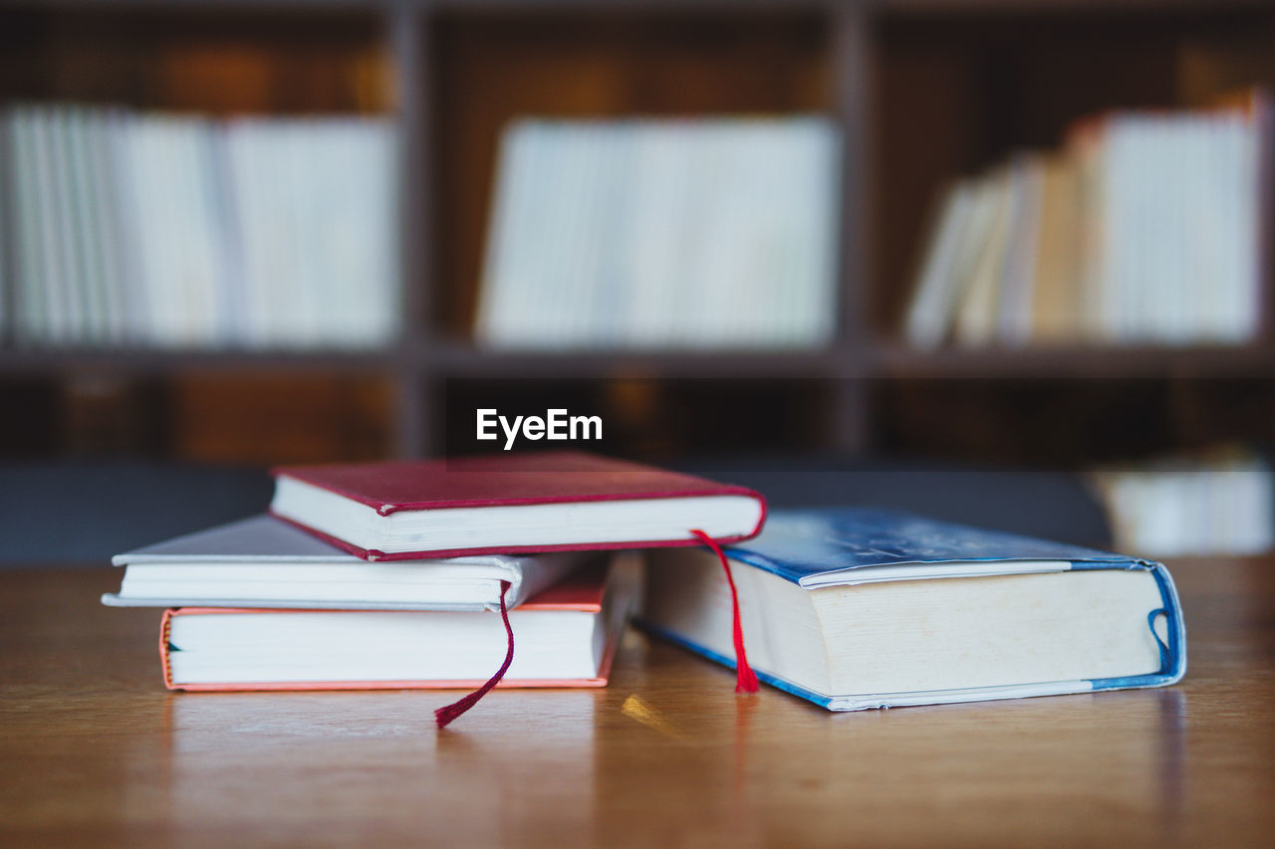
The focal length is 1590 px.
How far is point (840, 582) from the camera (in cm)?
56.6
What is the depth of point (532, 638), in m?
0.60
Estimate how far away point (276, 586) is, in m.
0.59
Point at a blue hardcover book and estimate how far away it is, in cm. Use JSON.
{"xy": [922, 612], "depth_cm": 57.9}
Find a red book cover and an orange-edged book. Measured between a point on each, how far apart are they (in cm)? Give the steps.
Red book cover: at (505, 490), depth ~ 61.3 cm
Orange-edged book: at (404, 643), depth ~ 60.3 cm
Difference in the image plane ~ 6.9 cm
Depth difference = 61.3 - 60.3 = 1.0 cm
Straight-line distance = sqrt(difference in the image plane**2 + depth difference**2) = sqrt(6.9**2 + 1.0**2) = 7.0 cm
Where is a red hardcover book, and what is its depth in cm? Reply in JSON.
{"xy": [511, 507], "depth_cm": 59.4}
